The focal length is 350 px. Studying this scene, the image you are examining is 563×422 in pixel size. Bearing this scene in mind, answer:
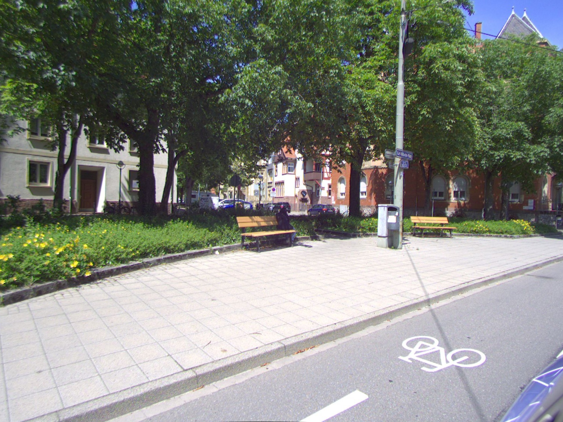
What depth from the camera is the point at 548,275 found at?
8235mm

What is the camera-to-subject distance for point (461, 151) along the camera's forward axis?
16263mm

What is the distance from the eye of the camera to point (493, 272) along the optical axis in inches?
312

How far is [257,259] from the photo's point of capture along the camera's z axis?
24.9 ft

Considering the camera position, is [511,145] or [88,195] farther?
[88,195]

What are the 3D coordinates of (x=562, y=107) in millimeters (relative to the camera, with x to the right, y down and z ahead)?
(13597, -4853, 17631)

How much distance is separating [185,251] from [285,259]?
2.19 meters

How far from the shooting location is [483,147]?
19861 mm

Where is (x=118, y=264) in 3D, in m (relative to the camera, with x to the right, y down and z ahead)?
(-2.75, 0.86, 5.77)

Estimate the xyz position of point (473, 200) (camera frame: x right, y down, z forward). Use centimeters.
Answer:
(1910, -96, 3596)

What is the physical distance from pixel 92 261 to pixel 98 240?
15.9 inches

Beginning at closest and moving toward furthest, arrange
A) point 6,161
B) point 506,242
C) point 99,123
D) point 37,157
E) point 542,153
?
1. point 99,123
2. point 506,242
3. point 542,153
4. point 6,161
5. point 37,157

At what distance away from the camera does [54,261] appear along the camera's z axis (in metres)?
4.78

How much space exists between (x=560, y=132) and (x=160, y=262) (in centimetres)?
2153

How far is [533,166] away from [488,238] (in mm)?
6798

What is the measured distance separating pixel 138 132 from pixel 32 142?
51.2 ft

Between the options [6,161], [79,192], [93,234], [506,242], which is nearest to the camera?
[93,234]

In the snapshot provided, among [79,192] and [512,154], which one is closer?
[512,154]

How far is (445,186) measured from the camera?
120ft

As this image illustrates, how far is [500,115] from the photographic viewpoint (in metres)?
20.3

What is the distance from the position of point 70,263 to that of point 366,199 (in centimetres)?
3497

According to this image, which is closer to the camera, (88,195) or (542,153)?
(542,153)

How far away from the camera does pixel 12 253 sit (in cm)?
451
